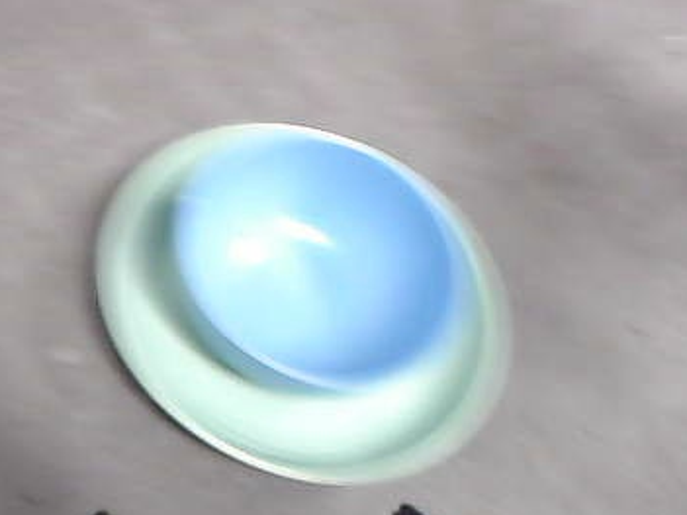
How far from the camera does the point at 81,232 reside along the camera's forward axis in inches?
17.08

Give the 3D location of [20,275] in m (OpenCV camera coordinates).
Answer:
(-0.152, 0.008, 0.408)

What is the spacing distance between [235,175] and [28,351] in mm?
132

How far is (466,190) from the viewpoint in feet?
1.78

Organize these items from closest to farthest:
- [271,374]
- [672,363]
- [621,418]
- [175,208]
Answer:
[271,374]
[175,208]
[621,418]
[672,363]

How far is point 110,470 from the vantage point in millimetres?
372

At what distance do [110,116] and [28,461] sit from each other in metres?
0.20

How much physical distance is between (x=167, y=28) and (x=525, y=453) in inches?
12.37

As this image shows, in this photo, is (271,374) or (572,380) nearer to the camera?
(271,374)

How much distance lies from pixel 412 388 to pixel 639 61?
0.35m

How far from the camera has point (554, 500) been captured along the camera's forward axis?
0.45 m

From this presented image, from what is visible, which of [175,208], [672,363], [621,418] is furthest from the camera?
[672,363]

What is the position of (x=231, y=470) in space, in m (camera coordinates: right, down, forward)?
(-0.050, 0.097, 0.394)

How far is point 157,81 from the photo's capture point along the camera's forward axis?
0.51 m

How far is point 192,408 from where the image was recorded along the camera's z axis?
39.3 cm

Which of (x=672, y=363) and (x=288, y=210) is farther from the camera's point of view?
(x=672, y=363)

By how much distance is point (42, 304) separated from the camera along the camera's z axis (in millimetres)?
404

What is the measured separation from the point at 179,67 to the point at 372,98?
0.396 feet

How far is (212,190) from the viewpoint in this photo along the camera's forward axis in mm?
434

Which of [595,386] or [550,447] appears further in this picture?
[595,386]

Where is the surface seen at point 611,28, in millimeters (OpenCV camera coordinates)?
(192, -164, 681)

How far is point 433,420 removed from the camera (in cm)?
44.3

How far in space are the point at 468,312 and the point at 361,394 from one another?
0.250 feet
